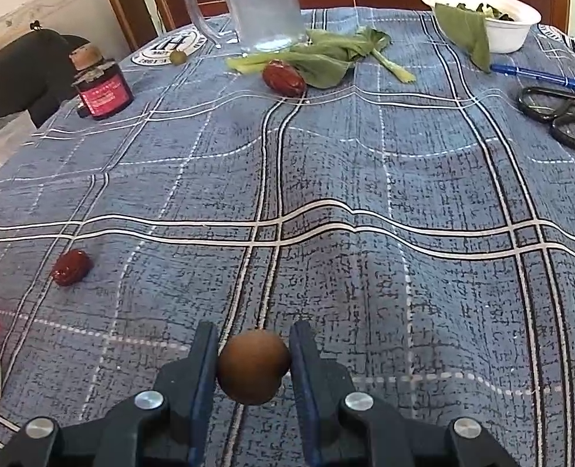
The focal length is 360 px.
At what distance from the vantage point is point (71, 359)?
16.4 cm

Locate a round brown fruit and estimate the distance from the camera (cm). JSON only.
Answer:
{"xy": [253, 367], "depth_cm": 10.6}

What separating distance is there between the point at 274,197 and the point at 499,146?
0.503 ft

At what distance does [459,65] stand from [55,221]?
404mm

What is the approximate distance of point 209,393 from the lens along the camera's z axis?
3.49 inches

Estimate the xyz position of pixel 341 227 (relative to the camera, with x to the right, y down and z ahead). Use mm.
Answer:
(26, -3, 171)

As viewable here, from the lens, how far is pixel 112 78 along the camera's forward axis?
13.83 inches

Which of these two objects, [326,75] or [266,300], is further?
[326,75]

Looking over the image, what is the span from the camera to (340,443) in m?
0.069

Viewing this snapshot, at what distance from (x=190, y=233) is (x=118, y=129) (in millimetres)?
203

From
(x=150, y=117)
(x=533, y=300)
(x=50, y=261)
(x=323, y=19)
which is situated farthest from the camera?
(x=323, y=19)

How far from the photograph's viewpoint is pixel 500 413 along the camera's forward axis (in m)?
0.112

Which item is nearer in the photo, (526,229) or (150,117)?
(526,229)

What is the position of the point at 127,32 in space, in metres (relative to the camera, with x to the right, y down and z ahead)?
(-0.634, -0.837, 1.212)

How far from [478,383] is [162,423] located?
0.365 feet

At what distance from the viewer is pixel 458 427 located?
6.8 centimetres

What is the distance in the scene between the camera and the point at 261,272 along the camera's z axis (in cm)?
18.5

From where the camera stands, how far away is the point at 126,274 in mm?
193

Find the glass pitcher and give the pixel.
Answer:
(258,3)
